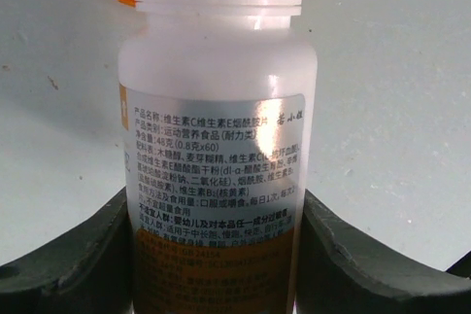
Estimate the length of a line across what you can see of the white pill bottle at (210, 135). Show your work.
Physical size ≈ 4.5 cm
Endpoints: (124, 135), (310, 135)
Size in the image = 310 - 124 = 186 px
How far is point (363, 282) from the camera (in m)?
0.07
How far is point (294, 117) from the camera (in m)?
0.10
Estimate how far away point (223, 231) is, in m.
0.10
